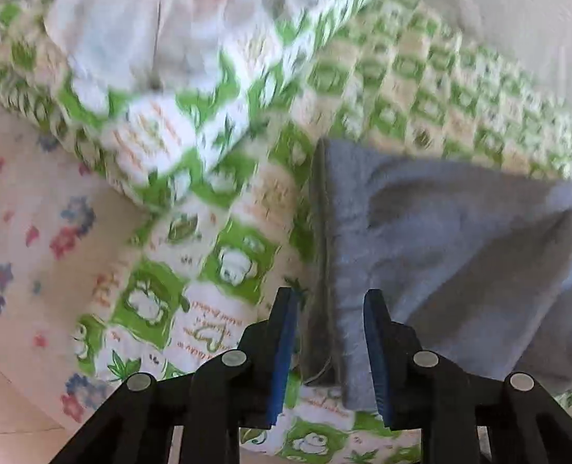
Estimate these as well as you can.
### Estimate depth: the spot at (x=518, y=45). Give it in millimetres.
368 millimetres

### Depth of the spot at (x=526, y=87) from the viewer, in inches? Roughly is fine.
13 inches

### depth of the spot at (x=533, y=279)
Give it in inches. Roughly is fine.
7 inches

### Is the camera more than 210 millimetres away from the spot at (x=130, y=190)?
no

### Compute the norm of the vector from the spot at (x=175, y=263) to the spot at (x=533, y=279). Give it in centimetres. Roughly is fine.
25 centimetres

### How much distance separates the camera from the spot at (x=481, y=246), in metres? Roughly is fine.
0.20 metres

